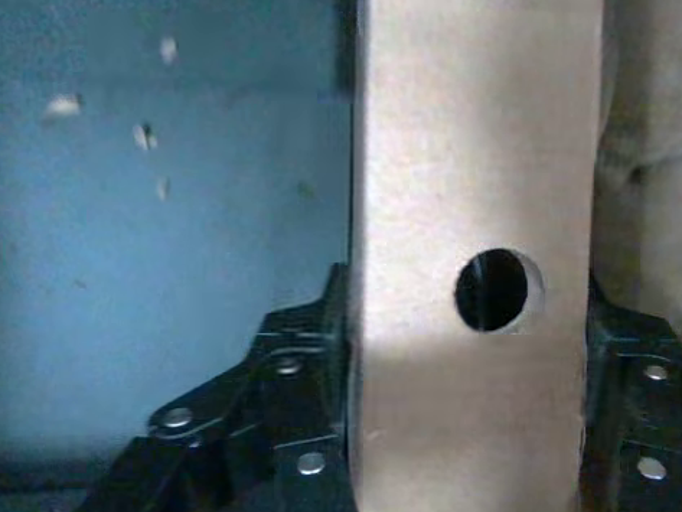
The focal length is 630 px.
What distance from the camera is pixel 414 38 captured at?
121mm

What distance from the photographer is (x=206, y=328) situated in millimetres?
293

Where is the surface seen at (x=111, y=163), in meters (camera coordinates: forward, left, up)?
(0.279, 0.095, 0.039)

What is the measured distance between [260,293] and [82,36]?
0.408 ft

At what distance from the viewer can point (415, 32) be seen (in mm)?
121

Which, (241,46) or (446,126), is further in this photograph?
(241,46)

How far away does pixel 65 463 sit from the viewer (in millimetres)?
298

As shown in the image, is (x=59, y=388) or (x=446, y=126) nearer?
(x=446, y=126)

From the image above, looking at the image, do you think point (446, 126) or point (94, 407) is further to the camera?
point (94, 407)

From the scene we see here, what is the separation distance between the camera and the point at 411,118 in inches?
4.77

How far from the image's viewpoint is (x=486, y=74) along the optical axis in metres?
0.121

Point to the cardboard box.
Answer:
(477, 208)

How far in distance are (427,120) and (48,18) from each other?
19.8 cm

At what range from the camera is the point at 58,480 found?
29.9cm

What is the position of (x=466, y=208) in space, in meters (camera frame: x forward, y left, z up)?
(0.122, -0.025, 0.009)

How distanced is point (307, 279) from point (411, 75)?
0.179m

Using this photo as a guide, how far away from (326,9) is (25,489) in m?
0.246

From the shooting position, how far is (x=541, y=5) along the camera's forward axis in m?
0.121
